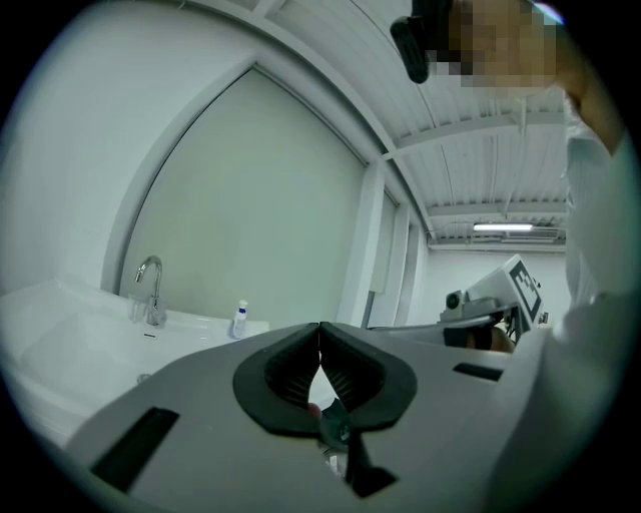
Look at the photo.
farther from camera: pixel (219, 142) than pixel (375, 251)? (yes/no)
No

Please tell me whether pixel (215, 166) or pixel (325, 172) is farther from the camera.
pixel (325, 172)

From this vantage point, how far off is pixel (186, 266)? (in millimetres)
615

Under 300 mm from the camera, pixel (214, 161)? (yes/no)
No

What distance separates pixel (344, 192) from the camera? (in millimetres)
1425

